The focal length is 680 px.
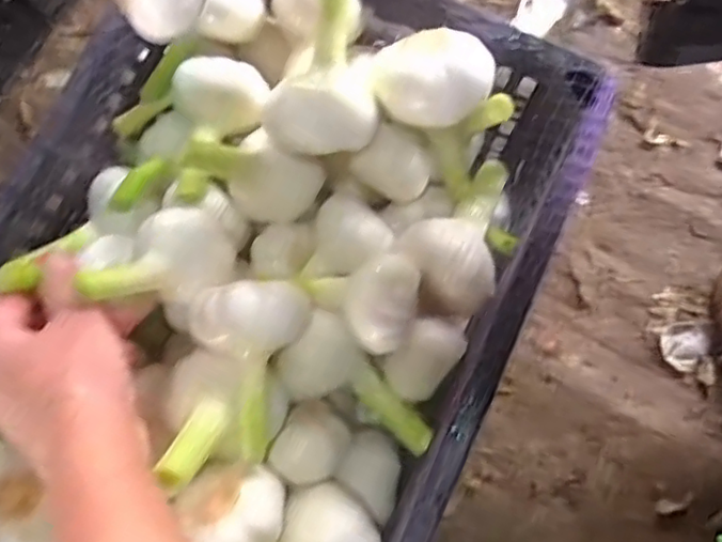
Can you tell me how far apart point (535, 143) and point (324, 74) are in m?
0.13

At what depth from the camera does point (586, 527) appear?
559 millimetres

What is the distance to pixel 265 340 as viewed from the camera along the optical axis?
352mm

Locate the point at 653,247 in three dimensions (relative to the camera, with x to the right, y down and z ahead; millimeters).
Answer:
(260, -21, 591)

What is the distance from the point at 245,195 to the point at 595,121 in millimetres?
208

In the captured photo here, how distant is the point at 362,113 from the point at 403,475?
21.4 centimetres

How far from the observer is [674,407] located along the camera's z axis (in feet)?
1.88

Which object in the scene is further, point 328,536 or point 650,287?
point 650,287

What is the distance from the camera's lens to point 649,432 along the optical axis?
56.7 centimetres

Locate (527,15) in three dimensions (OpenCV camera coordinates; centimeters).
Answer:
(16.0, -24.6, 62.7)

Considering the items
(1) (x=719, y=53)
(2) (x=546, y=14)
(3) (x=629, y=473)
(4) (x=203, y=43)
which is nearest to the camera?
(1) (x=719, y=53)

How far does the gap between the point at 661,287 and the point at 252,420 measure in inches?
15.65

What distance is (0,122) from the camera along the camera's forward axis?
0.62m

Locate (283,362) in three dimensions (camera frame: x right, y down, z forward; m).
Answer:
(-0.043, 0.051, 0.390)

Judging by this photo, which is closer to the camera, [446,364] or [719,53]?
[719,53]

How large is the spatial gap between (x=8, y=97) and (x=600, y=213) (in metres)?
0.55

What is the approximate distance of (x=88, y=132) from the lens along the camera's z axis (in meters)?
0.42

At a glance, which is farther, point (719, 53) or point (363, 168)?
point (363, 168)

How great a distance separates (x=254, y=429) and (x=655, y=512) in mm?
375

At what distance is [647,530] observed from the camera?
0.56 metres

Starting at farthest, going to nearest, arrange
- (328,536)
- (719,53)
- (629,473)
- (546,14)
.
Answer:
(546,14) > (629,473) > (328,536) > (719,53)

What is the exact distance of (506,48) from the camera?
384mm

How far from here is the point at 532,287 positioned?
1.178 ft
